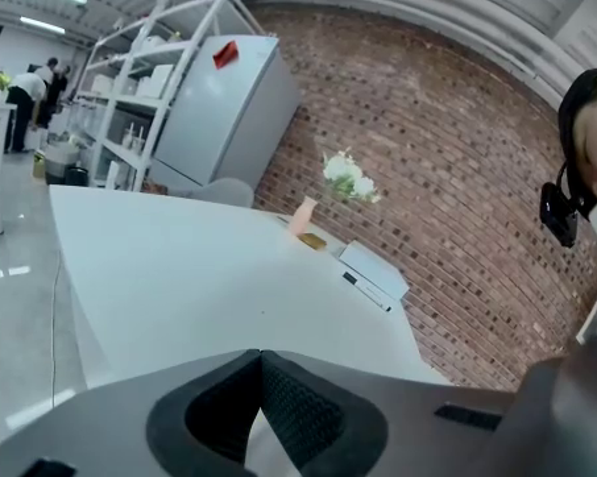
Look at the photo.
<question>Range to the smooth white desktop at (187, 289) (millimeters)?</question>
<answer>184 mm</answer>
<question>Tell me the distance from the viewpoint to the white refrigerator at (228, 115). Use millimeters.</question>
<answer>886 mm</answer>
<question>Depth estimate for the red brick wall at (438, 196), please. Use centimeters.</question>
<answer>121.3 cm</answer>
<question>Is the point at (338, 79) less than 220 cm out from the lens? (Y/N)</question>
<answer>Y</answer>
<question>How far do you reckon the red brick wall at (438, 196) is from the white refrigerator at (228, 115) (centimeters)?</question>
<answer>133.5 cm</answer>
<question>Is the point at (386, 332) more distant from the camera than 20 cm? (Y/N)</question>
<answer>Y</answer>
